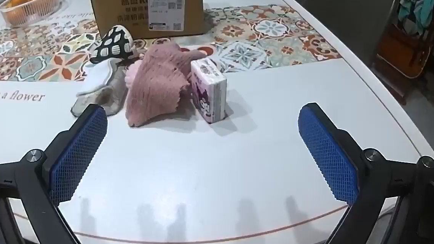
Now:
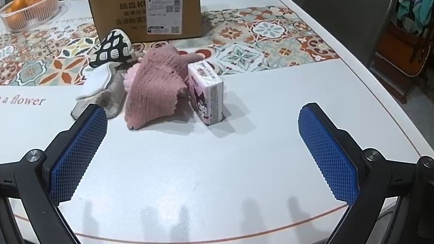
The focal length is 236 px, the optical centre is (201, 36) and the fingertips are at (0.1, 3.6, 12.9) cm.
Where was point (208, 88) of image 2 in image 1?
[211, 85]
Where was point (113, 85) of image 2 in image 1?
[114, 81]
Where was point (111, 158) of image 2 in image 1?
[112, 155]
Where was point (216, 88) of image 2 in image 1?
[219, 85]
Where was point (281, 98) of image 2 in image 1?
[282, 97]
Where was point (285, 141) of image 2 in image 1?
[285, 141]
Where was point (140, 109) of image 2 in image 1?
[141, 106]
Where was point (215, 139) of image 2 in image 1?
[217, 138]
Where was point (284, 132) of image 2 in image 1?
[285, 132]
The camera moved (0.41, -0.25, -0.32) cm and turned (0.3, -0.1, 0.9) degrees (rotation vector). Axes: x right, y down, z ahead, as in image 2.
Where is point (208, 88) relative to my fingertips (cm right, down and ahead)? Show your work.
Same point in image 1: (211, 85)
Lens distortion: small
Without the rotation = (211, 85) rotated by (-0.3, 0.1, -0.9) degrees = (212, 86)
Parallax in x = 212 − 208 = 4 px, too small to triangulate
Depth by eye ≈ 26.4 cm
Right of the camera = (x − centre x) × depth ÷ focal length = (208 − 201) × 26.4 ÷ 236 = 0.8 cm
Down from the camera = (y − centre y) × depth ÷ focal length = (88 − 36) × 26.4 ÷ 236 = 5.8 cm
Offset = (right, down, depth) − fingertips = (0.8, 5.8, 26.4) − (0.1, 3.6, 12.9) = (0.7, 2.2, 13.5) cm
Would the fingertips close on that exact spot? no
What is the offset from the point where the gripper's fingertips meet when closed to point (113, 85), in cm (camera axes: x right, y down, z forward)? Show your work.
Same point in image 1: (114, 81)
Lens distortion: small
Without the rotation = (114, 81) rotated by (-0.3, 0.1, -0.9) degrees = (115, 84)
Parallax in x = 115 − 113 = 2 px, too small to triangulate
Depth by eye ≈ 32.9 cm
Right of the camera ≈ -13.2 cm
Down from the camera ≈ 7.2 cm
Offset = (right, down, depth) − fingertips = (-13.2, 7.2, 32.9) − (0.1, 3.6, 12.9) = (-13.3, 3.6, 20.0) cm
Would the fingertips close on that exact spot? no
